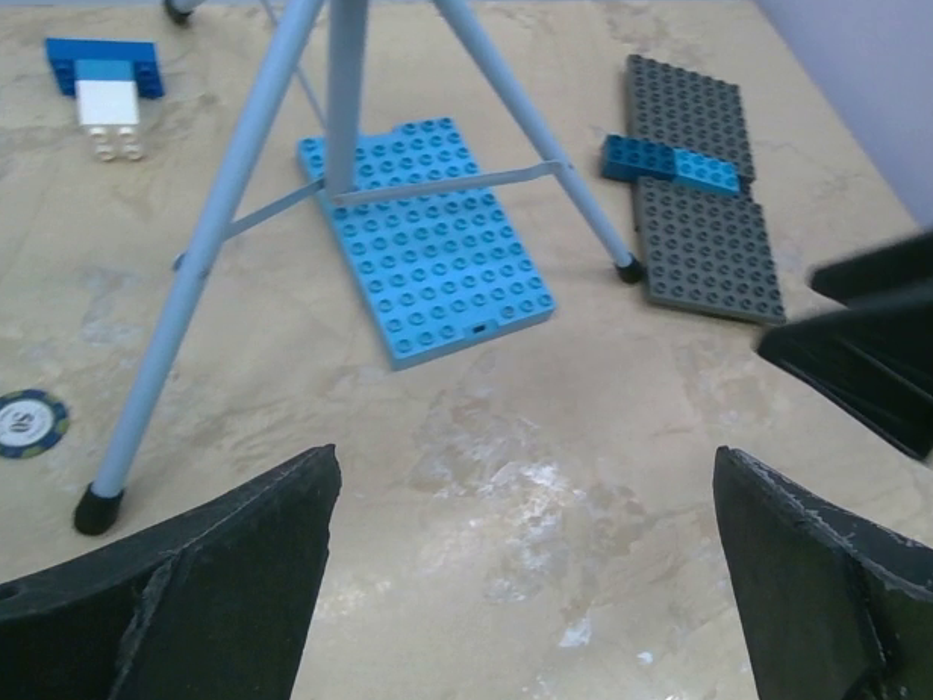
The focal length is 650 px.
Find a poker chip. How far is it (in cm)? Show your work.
Pixel: (21, 426)
Endpoints: (22, 390), (22, 458)
Apparent span = 458 - 390 = 68 px
True span ≈ 3.9 cm
Depth = focal length × true span / apparent span = 650 × 3.9 / 68 = 37.3 cm
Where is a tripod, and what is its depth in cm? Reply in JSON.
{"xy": [274, 82], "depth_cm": 27.9}
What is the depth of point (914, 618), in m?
0.07
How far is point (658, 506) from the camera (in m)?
0.46
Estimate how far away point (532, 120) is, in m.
0.38
